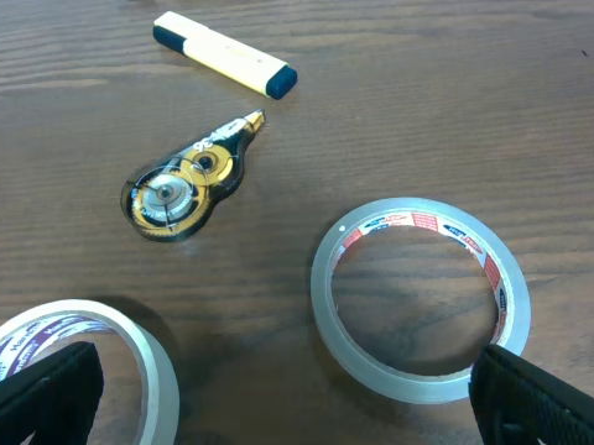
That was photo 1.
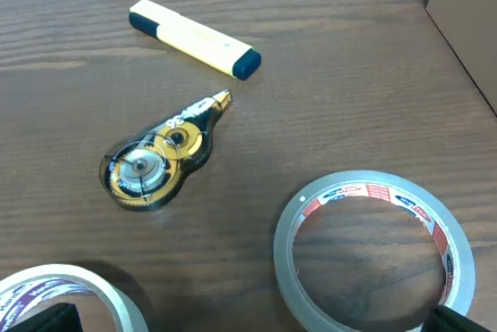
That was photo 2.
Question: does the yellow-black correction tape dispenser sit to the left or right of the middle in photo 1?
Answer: left

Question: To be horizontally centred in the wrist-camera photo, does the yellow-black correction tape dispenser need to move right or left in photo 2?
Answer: right

